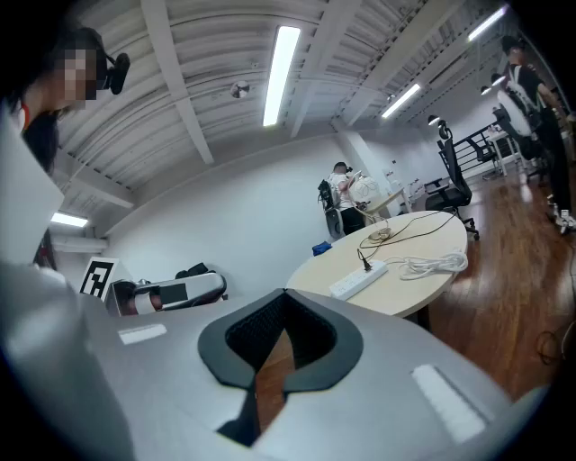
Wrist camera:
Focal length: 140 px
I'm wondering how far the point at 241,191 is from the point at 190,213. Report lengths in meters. 0.885 m
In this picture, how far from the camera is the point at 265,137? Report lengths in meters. 2.209 m
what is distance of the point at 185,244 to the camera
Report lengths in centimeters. 177.1 cm
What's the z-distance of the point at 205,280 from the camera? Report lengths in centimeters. 13.3 cm
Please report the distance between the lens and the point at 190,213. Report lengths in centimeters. 183.3 cm
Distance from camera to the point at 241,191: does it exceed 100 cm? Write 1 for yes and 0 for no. 1
